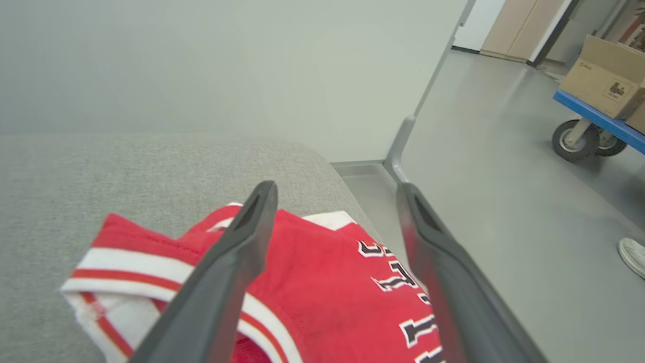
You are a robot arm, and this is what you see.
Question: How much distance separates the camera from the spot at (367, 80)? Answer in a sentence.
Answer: In this image, the depth of the spot at (367, 80) is roughly 70.7 cm.

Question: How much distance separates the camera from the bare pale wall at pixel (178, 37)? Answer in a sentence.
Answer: In this image, the depth of the bare pale wall at pixel (178, 37) is roughly 50.5 cm.

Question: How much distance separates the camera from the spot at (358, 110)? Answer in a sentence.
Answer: In this image, the depth of the spot at (358, 110) is roughly 75.6 cm.

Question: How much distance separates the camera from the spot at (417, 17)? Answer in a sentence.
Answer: In this image, the depth of the spot at (417, 17) is roughly 65.2 cm.

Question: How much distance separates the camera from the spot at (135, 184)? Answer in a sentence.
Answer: In this image, the depth of the spot at (135, 184) is roughly 26.6 cm.

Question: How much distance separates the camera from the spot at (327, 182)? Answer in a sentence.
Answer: In this image, the depth of the spot at (327, 182) is roughly 35.3 cm.

